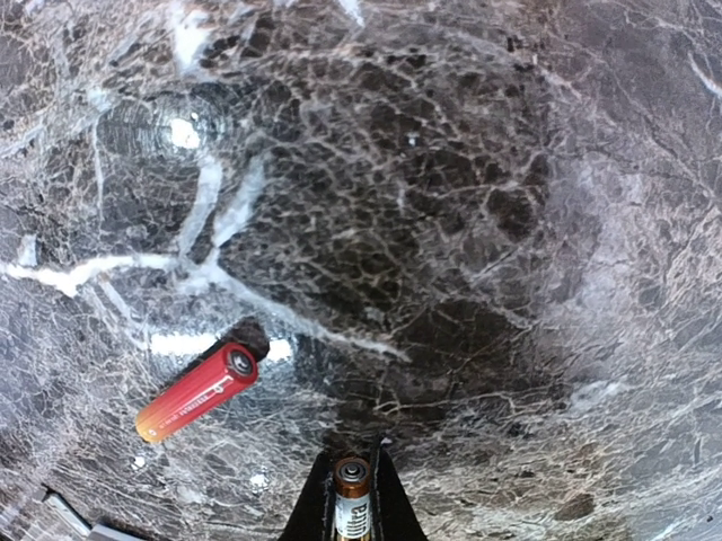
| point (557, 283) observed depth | 70 mm. |
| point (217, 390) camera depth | 77 mm. |
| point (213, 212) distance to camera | 72 mm. |
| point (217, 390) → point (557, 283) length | 74 mm. |
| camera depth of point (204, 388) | 78 mm. |
